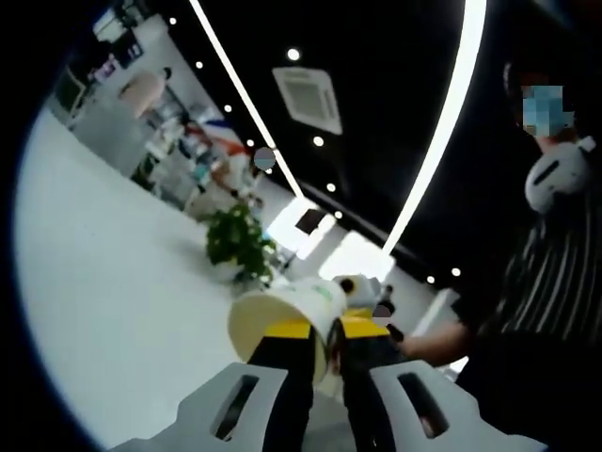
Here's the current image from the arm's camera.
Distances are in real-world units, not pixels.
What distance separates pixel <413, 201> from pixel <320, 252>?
3.10 m

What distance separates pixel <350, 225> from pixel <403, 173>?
2.86 m

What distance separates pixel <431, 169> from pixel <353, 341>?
2.28 m

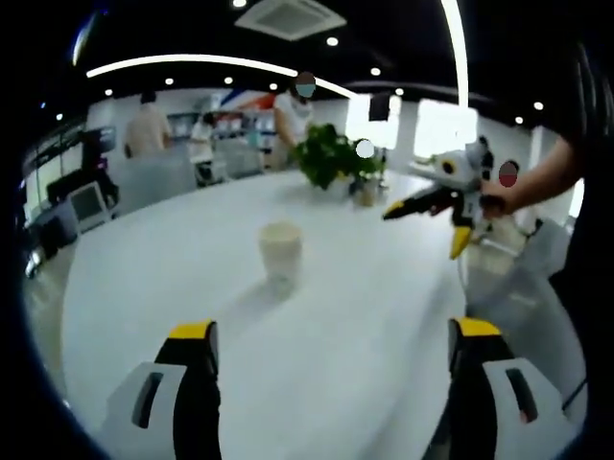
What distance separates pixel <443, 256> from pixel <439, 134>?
4.73 m

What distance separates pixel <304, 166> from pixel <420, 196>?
0.57 m

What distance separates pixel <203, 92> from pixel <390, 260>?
5.46 m

